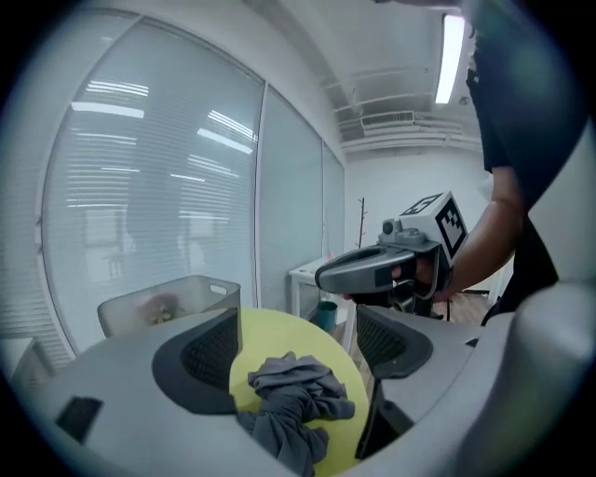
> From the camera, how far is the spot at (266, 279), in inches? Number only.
40.7
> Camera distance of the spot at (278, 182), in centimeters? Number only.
109.6
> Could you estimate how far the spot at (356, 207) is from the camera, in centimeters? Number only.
266.8
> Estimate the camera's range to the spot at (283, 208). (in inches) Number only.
45.9
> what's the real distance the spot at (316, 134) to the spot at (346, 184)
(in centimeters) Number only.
138.9
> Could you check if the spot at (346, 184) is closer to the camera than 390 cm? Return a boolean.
true
